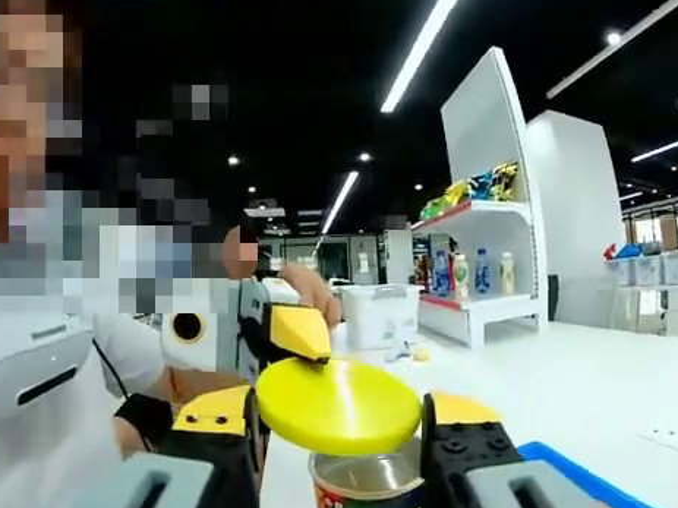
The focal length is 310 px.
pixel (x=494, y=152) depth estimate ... 130.4 cm
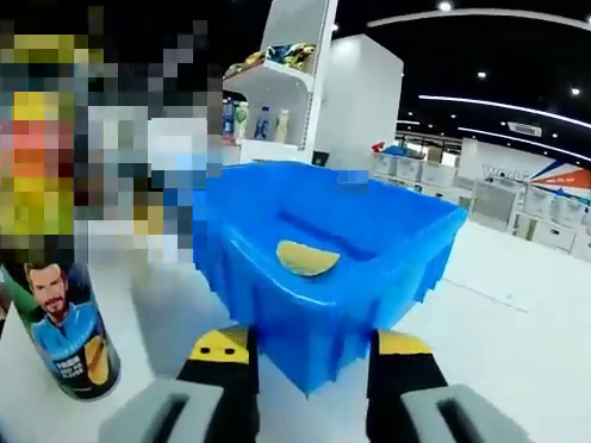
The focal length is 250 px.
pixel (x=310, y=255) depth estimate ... 22.8 cm
